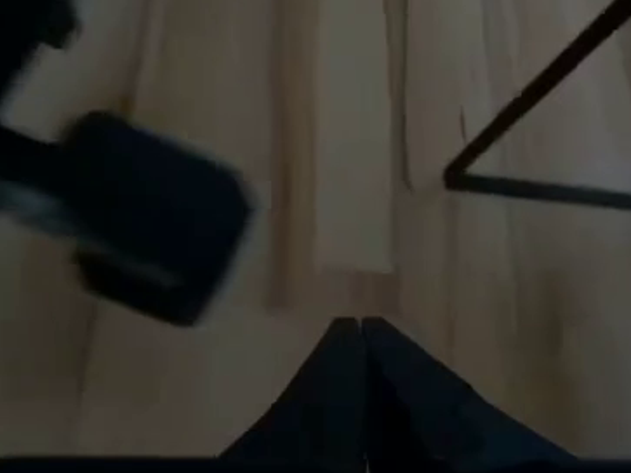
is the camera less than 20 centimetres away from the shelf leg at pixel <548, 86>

nope

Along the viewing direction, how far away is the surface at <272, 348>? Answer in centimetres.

25.2 centimetres

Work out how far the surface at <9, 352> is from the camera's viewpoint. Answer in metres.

0.219 metres

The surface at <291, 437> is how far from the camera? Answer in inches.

2.4 inches

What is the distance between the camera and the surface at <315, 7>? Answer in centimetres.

33.3 centimetres

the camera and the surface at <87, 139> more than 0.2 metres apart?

nope

